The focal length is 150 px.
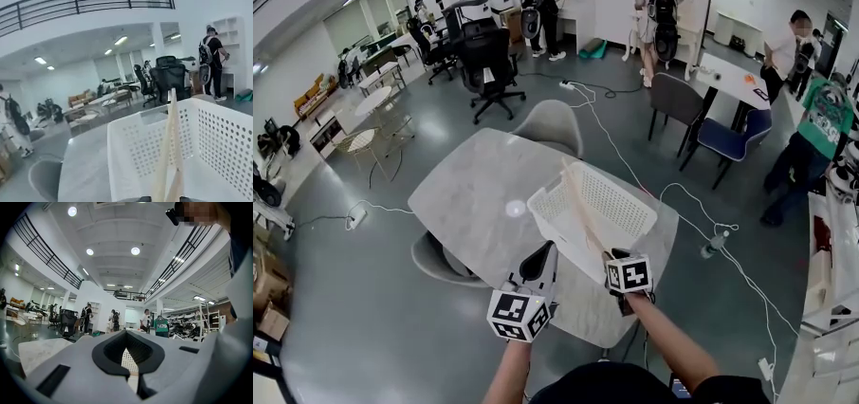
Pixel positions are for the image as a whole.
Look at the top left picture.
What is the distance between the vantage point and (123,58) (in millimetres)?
6418

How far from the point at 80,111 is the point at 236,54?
12.903 feet

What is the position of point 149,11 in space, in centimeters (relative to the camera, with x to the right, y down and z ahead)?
(53.4, -259.5, 390.8)

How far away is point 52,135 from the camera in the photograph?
4.023 metres

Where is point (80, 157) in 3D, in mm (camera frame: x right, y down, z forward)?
(-239, 275, 708)

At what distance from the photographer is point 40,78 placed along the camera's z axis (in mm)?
6039

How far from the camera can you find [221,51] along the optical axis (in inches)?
102.41

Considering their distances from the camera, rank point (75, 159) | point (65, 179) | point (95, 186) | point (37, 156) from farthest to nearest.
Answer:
point (37, 156)
point (75, 159)
point (65, 179)
point (95, 186)

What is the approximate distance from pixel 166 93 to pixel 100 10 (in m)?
3.051

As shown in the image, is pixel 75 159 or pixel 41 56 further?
pixel 41 56

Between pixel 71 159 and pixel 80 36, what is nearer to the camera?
pixel 71 159

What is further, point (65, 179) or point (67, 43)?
point (67, 43)

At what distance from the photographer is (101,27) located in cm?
363.0

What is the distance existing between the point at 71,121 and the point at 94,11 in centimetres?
284.0

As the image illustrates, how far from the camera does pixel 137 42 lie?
564.1 centimetres

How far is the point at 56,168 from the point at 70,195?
0.319 metres

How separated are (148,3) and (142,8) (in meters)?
0.375

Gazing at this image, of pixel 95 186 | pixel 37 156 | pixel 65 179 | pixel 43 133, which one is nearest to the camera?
pixel 95 186

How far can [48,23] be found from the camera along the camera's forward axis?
10.689 ft

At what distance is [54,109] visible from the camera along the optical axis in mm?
6315

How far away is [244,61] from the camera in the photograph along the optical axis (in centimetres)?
265.1

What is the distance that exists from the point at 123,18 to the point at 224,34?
2.547 metres

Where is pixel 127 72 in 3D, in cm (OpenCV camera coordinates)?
(0.2, -122.8, 638.6)
